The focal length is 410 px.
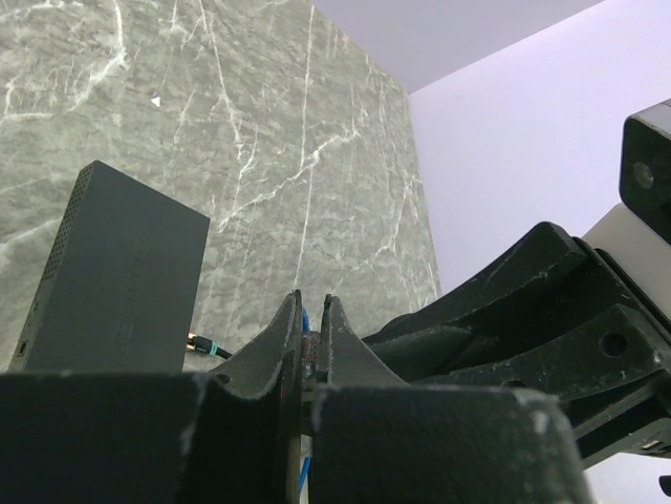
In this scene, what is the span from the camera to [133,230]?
29.3 cm

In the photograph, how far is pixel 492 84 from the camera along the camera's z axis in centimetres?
82.1

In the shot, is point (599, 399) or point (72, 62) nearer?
point (599, 399)

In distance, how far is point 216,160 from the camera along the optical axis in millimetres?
406

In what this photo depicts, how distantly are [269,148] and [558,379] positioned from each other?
16.24 inches

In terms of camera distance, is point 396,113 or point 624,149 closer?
point 624,149

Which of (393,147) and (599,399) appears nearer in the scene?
(599,399)

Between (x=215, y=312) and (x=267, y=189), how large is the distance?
0.158 m

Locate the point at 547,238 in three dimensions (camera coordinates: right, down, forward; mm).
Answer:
(82, -6, 156)

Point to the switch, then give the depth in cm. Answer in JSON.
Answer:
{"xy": [115, 284], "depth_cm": 27.4}

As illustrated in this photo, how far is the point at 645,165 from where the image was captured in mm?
132

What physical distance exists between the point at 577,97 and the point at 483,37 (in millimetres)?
205

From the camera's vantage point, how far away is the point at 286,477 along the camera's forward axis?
0.223ft

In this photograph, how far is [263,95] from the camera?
1.603 ft

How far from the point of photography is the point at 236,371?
0.079 m

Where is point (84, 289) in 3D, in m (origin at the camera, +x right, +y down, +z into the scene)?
(-0.158, 0.022, 0.257)

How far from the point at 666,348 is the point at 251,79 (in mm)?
468

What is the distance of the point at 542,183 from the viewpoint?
2.449ft
